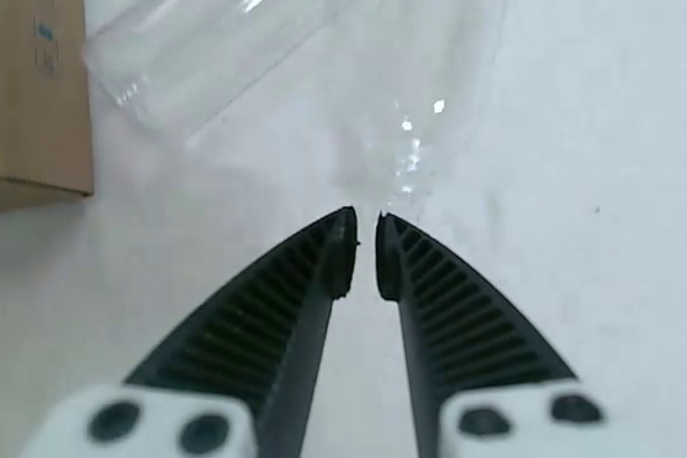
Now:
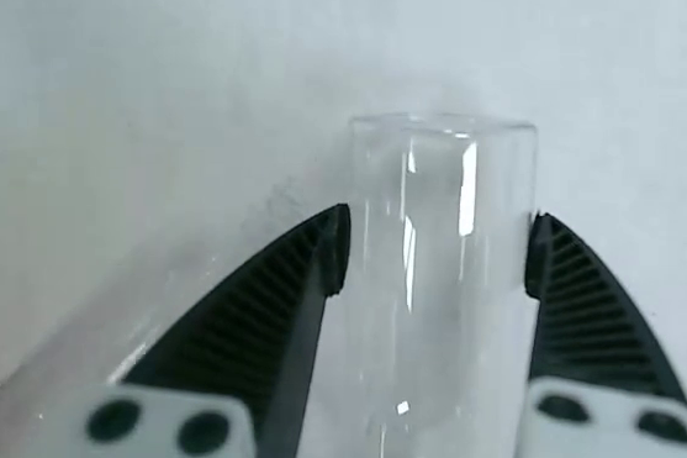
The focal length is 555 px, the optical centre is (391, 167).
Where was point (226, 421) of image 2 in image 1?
on the gripper
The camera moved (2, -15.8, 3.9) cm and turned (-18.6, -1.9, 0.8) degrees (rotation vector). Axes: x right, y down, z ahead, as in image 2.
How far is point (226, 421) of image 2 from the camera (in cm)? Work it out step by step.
In image 1: it moves with the camera, so can't triangulate
Estimated depth ~ 7.5 cm
